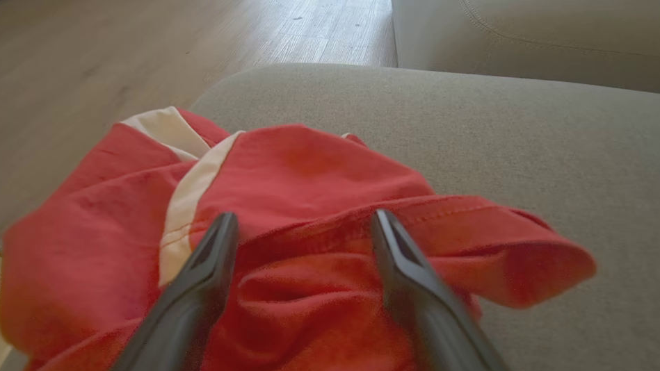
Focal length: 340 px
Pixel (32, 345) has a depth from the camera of 7.8 cm.
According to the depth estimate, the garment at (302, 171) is 14.7 cm from the camera.
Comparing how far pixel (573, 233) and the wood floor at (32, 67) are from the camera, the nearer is pixel (573, 233).
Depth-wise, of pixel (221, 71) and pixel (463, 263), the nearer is pixel (463, 263).
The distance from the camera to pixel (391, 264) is 8.5 cm.
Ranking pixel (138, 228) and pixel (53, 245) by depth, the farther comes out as pixel (138, 228).
